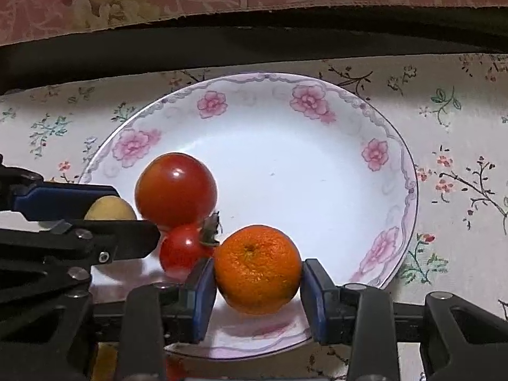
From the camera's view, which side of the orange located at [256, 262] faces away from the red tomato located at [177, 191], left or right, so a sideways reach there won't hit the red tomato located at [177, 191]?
right
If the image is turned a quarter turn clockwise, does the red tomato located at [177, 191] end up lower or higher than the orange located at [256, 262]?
higher
